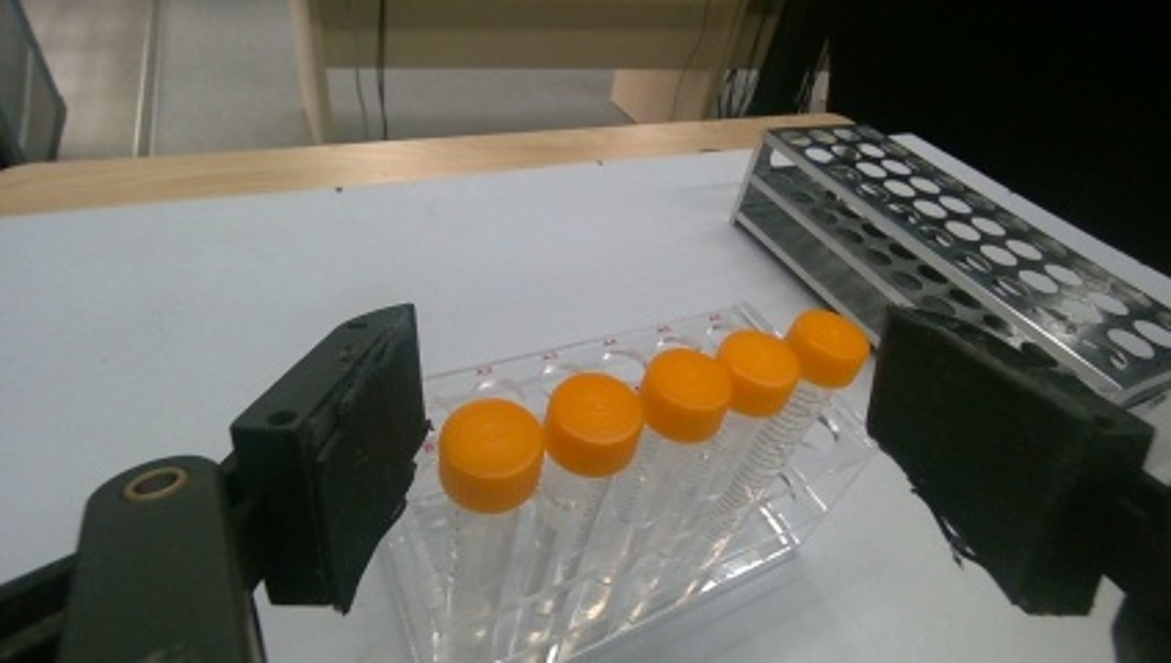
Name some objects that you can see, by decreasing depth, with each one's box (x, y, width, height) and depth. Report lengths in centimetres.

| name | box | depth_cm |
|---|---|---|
| metal test tube rack | [732, 124, 439, 285] | 37.1 |
| clear plastic tube rack | [378, 304, 497, 359] | 19.7 |
| orange-capped test tube | [439, 398, 105, 262] | 11.5 |

